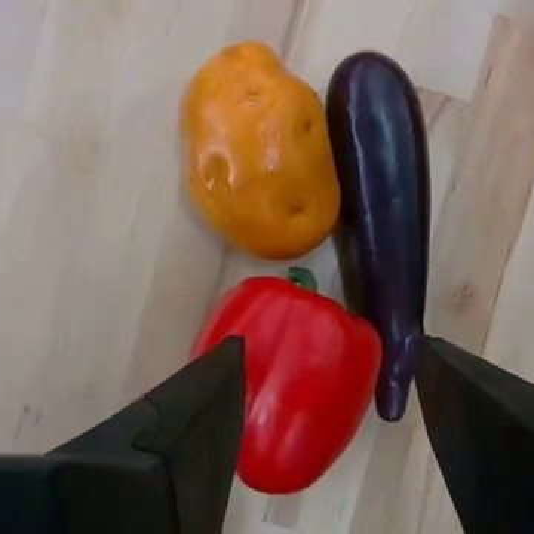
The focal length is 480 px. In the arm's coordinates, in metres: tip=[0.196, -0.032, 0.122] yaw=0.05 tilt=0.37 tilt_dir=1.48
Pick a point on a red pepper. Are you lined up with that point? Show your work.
Red pepper: pixel (292, 377)
Going straight down, the gripper lands at: (309, 328)
Gap right in the image ≈ -0.006 m
Gap up in the image ≈ -0.017 m
Image right, in the arm's axes = (cos(yaw), sin(yaw)) = (cos(0.05), sin(0.05)) = (0.999, 0.050)
Image up, in the arm's axes = (-sin(yaw), cos(yaw)) = (-0.050, 0.999)
Move = gap right × image right + gap up × image up = -0.006 × (0.999, 0.050) + (-0.017) × (-0.050, 0.999) = (-0.005, -0.017) m
New position = tip + move = (0.196, -0.032) + (-0.005, -0.017) = (0.191, -0.049) m
Distance to move = √((-0.005)² + (-0.017)²) = 0.018 m
Lined up (within 0.02 m)? 0.018 < 0.02, so yes
